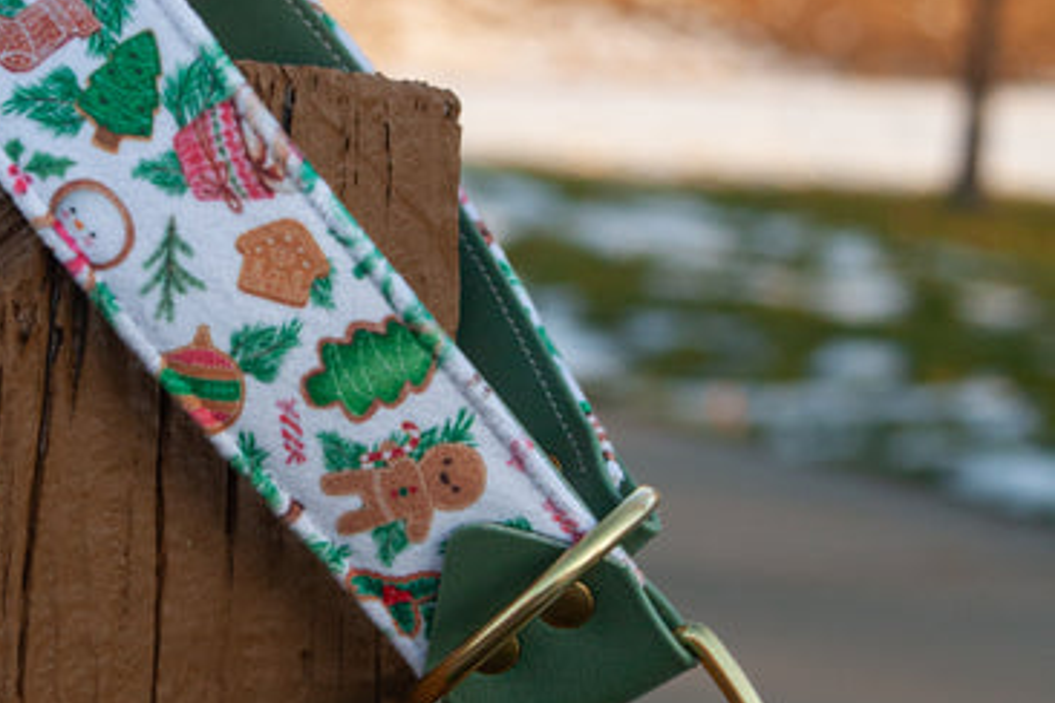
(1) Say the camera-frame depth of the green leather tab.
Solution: 54.7 cm.
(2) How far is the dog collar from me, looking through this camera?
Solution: 54.0 cm.
